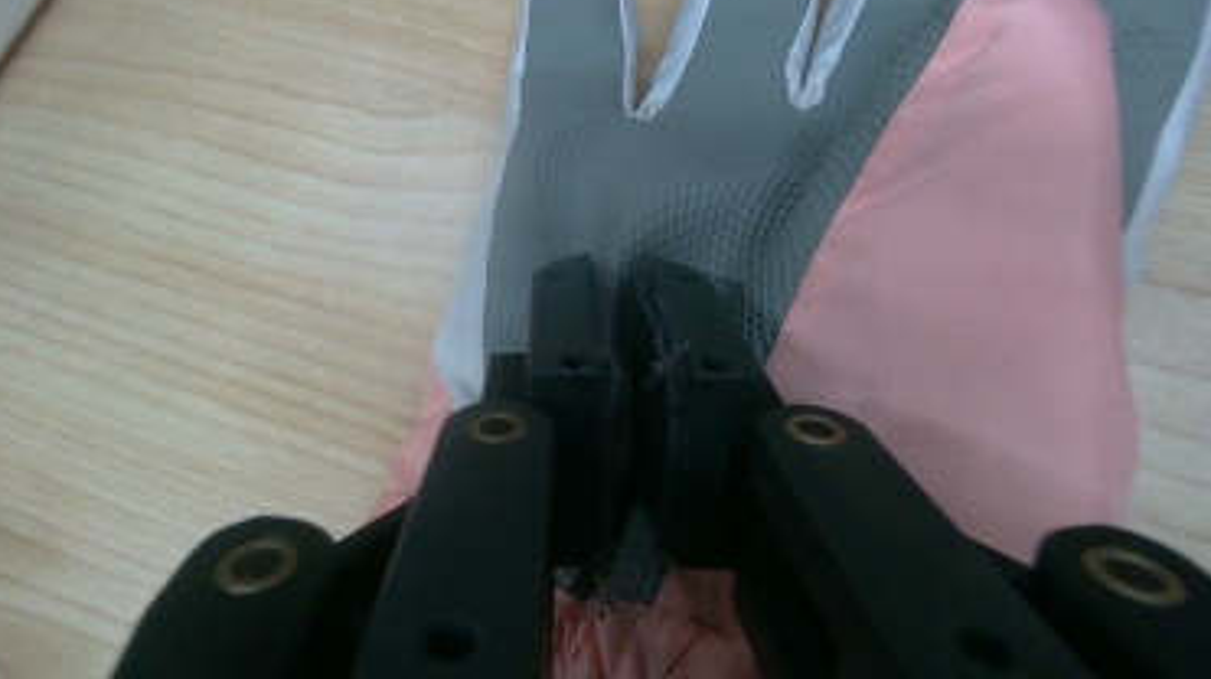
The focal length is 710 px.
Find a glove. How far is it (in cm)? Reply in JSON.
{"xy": [909, 168], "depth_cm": 9.9}
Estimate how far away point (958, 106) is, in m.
0.098
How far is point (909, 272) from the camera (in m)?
0.096
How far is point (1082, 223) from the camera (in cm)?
9.0
